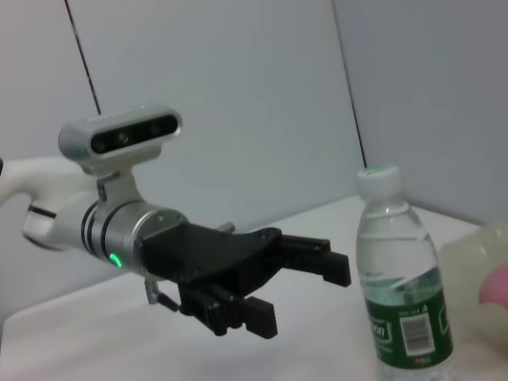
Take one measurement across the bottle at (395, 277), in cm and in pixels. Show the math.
Actual span ≈ 5.5 cm
Edge pixels: (361, 284), (437, 269)
Span in pixels = √((437 − 361)² + (284 − 269)²) = 77 px
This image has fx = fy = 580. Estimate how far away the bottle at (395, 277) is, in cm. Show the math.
Depth = focal length × actual span / span in pixels = 580 × 5.5 / 77 = 41.4 cm
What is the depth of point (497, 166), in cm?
67.6
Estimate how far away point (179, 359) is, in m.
0.576
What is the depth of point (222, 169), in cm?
91.4
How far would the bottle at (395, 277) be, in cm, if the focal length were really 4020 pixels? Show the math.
Depth = focal length × actual span / span in pixels = 4020 × 5.5 / 77 = 287.1 cm
